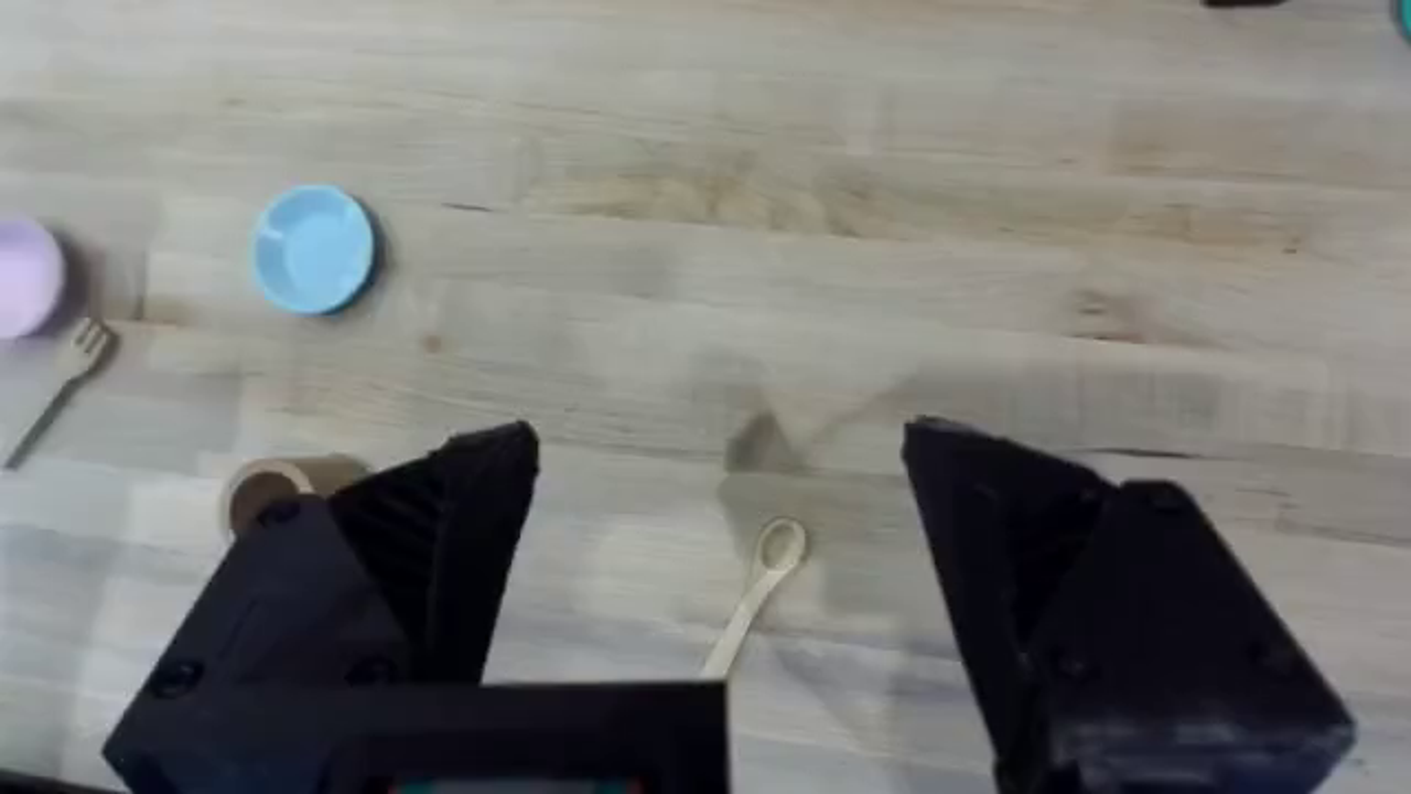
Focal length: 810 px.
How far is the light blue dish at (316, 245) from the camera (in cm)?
49.4
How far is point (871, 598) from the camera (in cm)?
44.2
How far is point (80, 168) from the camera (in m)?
0.524
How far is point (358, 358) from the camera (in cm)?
49.0
